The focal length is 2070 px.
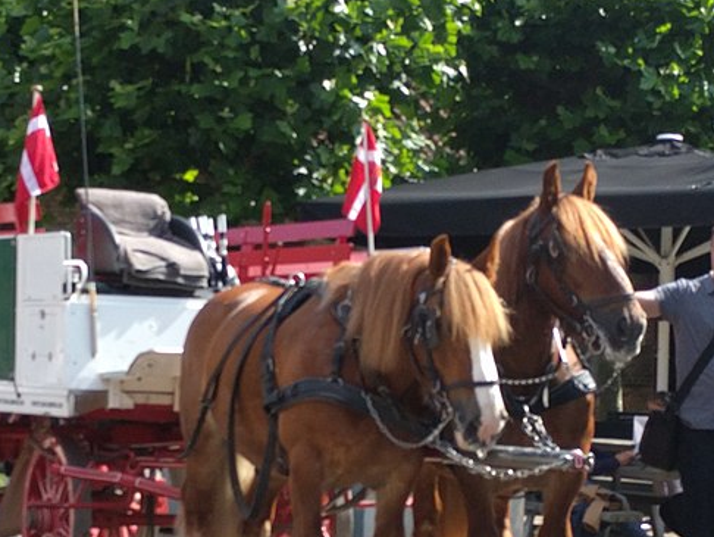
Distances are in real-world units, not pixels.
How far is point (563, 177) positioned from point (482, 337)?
212 inches

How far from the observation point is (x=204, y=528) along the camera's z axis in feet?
31.2

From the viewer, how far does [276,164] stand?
15.9 metres

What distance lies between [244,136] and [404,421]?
7.63 metres

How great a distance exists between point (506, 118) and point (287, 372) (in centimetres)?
1073

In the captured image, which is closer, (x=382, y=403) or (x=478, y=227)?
(x=382, y=403)

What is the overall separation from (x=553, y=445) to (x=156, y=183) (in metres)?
8.11

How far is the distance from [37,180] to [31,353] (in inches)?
47.6

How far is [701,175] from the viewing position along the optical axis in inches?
497

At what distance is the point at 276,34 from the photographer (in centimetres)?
1537

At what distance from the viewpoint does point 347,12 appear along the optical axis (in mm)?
15384

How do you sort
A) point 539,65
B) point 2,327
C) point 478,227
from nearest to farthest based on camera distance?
point 2,327 < point 478,227 < point 539,65

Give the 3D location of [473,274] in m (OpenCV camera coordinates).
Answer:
(0.45, 0.02, 8.01)

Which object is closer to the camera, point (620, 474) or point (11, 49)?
point (620, 474)

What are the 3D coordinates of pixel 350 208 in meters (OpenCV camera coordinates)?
(-0.04, -0.33, 11.40)

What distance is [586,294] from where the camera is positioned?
828 cm

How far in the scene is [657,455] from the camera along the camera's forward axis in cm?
846

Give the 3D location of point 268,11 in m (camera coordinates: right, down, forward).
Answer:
(-0.66, -1.89, 15.28)

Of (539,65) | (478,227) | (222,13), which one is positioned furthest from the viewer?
(539,65)

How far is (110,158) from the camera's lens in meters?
16.3

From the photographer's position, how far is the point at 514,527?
11213mm

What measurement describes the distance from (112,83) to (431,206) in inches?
134

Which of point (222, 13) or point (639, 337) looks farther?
point (222, 13)
